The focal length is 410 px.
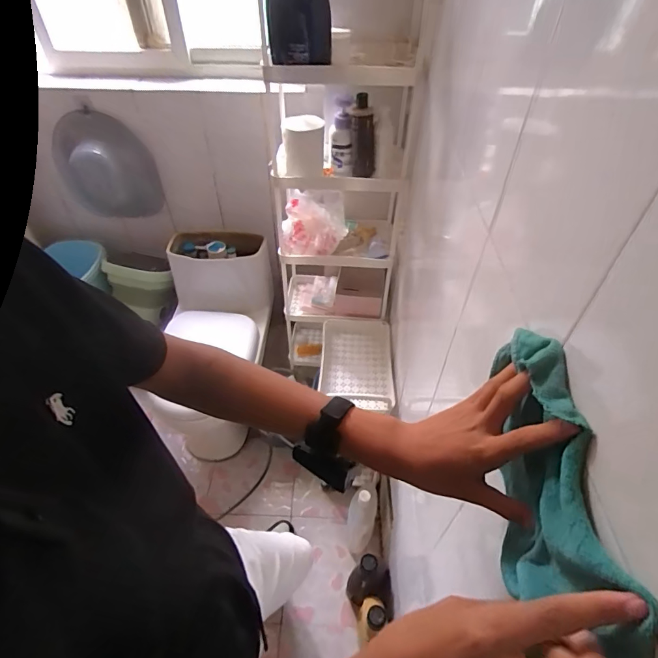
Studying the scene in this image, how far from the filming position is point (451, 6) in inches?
32.17

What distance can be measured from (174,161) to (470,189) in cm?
102.1

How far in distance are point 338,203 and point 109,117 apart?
848mm

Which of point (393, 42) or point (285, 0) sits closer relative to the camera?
point (285, 0)

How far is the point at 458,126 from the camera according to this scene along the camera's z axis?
3.302 feet

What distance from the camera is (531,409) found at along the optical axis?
0.346 metres

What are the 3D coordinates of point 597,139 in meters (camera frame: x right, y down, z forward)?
(0.577, -0.409, 0.890)

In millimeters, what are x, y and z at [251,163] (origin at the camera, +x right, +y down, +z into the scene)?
(-271, -582, 1452)

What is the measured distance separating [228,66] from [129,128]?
39.1cm

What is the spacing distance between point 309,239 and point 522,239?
22.59 inches

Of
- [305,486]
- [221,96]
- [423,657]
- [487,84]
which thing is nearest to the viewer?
[423,657]

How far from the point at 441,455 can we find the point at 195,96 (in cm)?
136.5

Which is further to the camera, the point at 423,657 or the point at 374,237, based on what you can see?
the point at 374,237

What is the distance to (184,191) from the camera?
154.9 centimetres

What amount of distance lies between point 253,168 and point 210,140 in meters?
0.165

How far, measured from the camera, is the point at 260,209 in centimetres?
156.7

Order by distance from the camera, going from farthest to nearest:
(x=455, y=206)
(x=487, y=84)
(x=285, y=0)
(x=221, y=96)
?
(x=221, y=96)
(x=455, y=206)
(x=487, y=84)
(x=285, y=0)

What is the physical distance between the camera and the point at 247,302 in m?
1.516

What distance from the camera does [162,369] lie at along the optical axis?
1.314ft

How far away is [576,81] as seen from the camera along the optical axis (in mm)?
851

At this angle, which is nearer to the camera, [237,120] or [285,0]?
[285,0]

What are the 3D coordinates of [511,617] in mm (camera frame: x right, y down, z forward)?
(102, 162, 232)

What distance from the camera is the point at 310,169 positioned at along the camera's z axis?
97.8 cm
